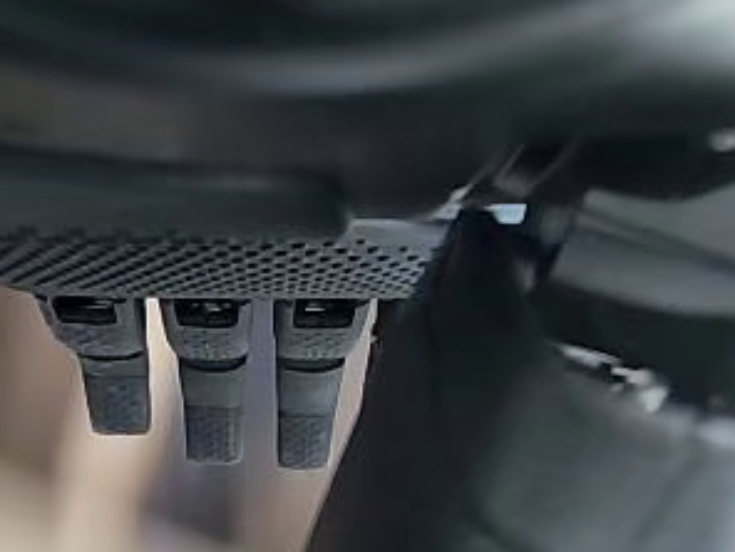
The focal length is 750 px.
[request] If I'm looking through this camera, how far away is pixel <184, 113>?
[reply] 5.7cm.
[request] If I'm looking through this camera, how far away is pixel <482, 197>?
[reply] 6.4cm.
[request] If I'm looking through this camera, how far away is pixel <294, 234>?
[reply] 7.0cm.
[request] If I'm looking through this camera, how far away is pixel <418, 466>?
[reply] 6.0cm.
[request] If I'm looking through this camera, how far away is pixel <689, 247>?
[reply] 5.8cm.
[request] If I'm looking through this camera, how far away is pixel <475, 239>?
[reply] 6.4cm.
